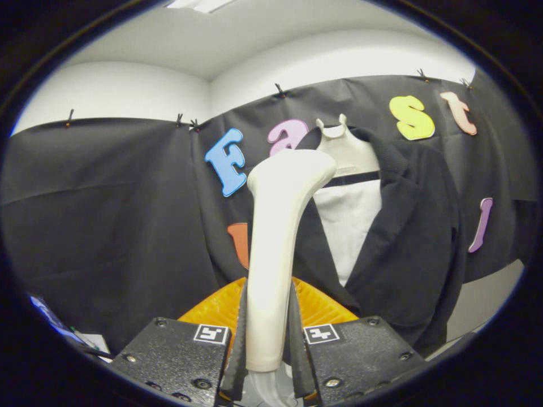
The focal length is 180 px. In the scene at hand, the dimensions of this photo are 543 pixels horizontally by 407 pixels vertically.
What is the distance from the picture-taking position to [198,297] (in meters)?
0.798

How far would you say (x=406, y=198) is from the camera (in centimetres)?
22.0

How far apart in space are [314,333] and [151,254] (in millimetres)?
870

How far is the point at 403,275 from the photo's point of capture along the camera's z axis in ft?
0.707

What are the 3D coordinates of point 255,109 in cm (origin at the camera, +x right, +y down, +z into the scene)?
(-8.1, -56.8, 83.5)

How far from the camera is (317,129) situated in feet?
1.066

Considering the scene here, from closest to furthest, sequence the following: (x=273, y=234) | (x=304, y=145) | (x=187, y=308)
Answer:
(x=273, y=234) < (x=304, y=145) < (x=187, y=308)

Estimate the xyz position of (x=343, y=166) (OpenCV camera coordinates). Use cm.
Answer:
(12.6, -7.5, 29.7)

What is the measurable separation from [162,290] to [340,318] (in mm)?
920

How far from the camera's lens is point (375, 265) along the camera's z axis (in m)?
0.238

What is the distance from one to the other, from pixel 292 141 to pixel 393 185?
0.600 metres

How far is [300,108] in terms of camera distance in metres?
0.738

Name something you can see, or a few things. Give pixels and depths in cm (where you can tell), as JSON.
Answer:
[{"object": "black cloth wall", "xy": [102, 215]}, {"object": "white hanger form", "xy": [348, 150]}, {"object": "white plastic garment steamer", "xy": [277, 237], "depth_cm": 12.5}, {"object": "black jacket", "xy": [413, 243], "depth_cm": 21.5}]

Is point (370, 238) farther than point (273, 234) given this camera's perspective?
Yes

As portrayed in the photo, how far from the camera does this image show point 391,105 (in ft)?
1.740

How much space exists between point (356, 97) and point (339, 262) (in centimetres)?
77.5

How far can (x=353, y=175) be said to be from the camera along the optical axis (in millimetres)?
288

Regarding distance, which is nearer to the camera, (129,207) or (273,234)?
(273,234)
